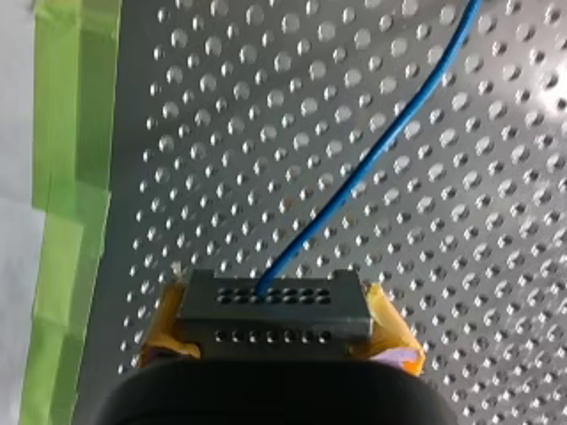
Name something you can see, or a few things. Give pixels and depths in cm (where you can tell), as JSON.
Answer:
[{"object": "green tape", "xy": [69, 177], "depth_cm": 33.7}, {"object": "connector", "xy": [273, 307], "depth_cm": 11.8}, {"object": "blue cable", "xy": [369, 162]}]

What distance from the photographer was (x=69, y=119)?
32.4 cm

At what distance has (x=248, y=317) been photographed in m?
0.114

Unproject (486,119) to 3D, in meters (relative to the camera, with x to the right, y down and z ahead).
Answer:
(0.111, -0.051, 0.299)

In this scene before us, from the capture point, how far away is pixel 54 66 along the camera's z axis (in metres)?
0.314

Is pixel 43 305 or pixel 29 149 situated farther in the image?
pixel 43 305

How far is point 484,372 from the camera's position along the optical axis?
1.152 feet

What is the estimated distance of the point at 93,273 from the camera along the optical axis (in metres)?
0.358

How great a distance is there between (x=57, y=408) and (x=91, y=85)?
247 millimetres

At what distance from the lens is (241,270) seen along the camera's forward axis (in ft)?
1.134

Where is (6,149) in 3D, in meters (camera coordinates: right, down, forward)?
(-0.176, -0.040, 0.336)

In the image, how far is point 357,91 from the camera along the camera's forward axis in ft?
0.987

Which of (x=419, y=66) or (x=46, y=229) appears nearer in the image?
(x=419, y=66)

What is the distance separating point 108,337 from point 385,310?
0.969ft

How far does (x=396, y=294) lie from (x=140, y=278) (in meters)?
0.169

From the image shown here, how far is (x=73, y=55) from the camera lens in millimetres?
311

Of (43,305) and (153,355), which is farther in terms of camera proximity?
(43,305)

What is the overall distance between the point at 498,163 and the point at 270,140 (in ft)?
0.428
